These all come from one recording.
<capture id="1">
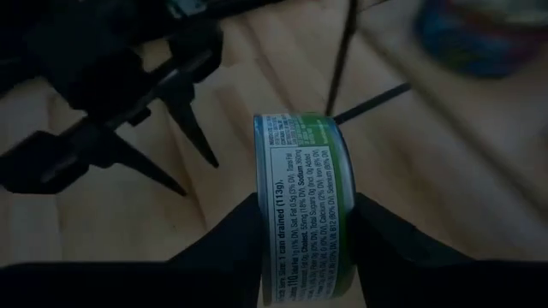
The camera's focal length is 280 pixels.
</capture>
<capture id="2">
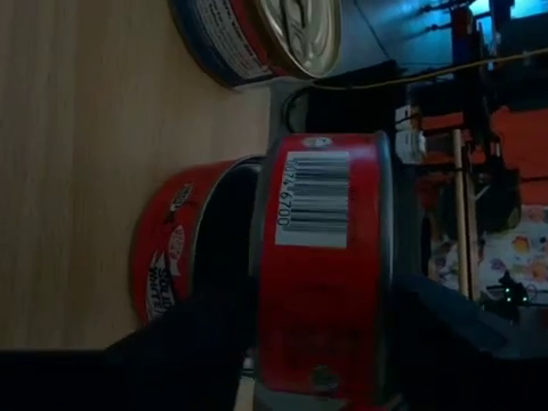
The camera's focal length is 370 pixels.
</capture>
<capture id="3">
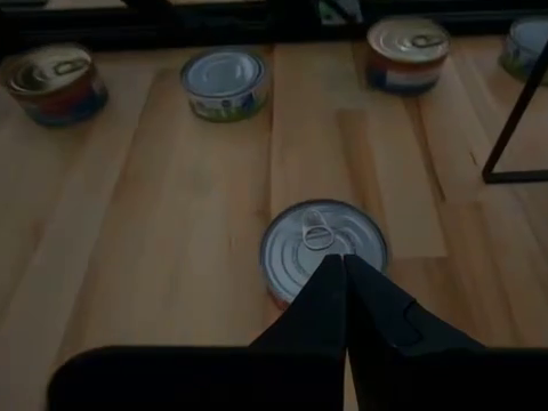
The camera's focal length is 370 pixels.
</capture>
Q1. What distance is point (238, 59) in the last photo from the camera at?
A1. Its depth is about 0.380 metres.

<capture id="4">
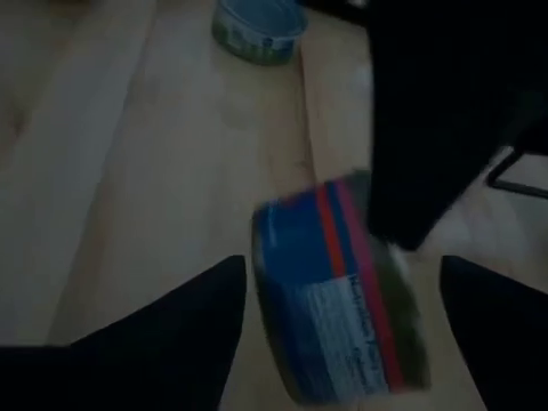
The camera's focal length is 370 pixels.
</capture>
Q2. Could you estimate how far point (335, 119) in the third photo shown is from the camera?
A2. Estimated at 0.366 metres.

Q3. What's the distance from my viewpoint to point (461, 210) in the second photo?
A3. Close to 2.387 metres.

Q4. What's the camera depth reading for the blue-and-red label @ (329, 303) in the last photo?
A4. I'd estimate 0.104 metres.

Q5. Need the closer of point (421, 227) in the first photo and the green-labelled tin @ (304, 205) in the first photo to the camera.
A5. The green-labelled tin @ (304, 205) in the first photo is closer.

